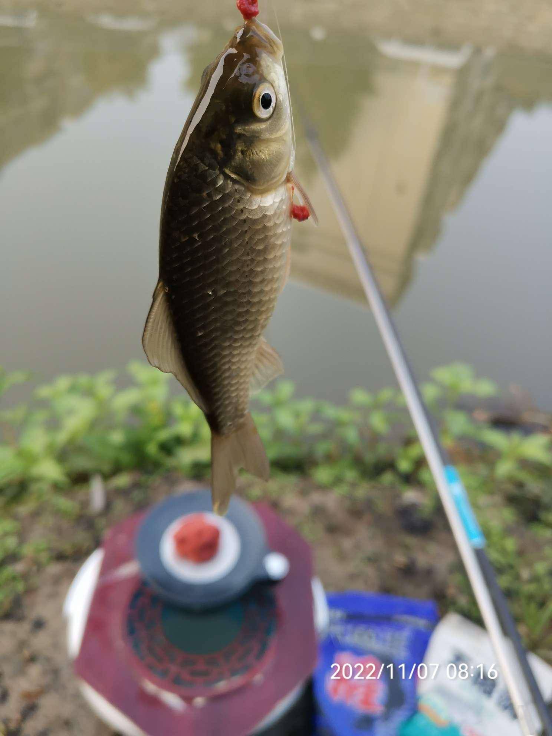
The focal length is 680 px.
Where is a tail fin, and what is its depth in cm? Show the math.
Position in the image: (235, 460)
Opposite edges: (213, 509), (252, 419)
Apparent size = √((252 - 213)² + (509 - 419)²) = 98 px
Physical size ≈ 2.8 cm
Depth = focal length · physical size / apparent size = 680 · 2.8 / 98 = 19.4 cm
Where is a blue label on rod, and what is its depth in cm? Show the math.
Position in the image: (464, 508)
Opposite edges: (447, 465), (480, 548)
Apparent size = √((480 - 447)² + (548 - 465)²) = 89 px
Physical size ≈ 4.1 cm
Depth = focal length · physical size / apparent size = 680 · 4.1 / 89 = 31.3 cm
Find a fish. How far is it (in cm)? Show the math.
Position in the image: (227, 246)
Opposite edges: (216, 511), (245, 15)
Apparent size = √((245 - 216)² + (511 - 15)²) = 497 px
Physical size ≈ 11.8 cm
Depth = focal length · physical size / apparent size = 680 · 11.8 / 497 = 16.1 cm
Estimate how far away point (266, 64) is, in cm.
15.7
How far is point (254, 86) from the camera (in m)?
0.156
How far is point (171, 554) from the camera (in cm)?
37.6
